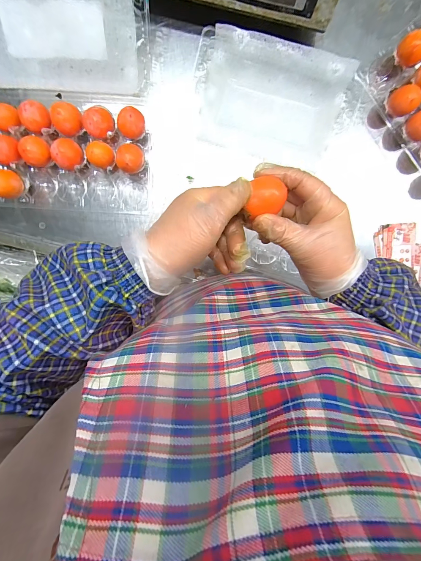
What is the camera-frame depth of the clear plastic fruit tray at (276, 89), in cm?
38.4
